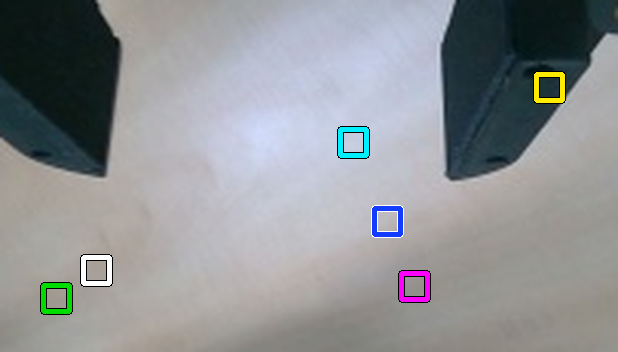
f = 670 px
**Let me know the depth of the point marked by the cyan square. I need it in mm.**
The point marked by the cyan square is at a depth of 176 mm.

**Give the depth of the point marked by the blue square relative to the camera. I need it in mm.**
The range from the camera to the point marked by the blue square is 194 mm.

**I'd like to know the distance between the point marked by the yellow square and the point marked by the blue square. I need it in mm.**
Between the point marked by the yellow square and the point marked by the blue square, the distance is 122 mm.

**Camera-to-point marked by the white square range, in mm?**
The distance from the camera to the point marked by the white square comes out to 230 mm.

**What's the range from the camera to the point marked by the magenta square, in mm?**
From the lens, the point marked by the magenta square is about 211 mm away.

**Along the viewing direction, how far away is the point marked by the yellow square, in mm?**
The camera is separated from the point marked by the yellow square by 74 mm.

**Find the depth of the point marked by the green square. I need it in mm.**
The depth of the point marked by the green square is 245 mm.

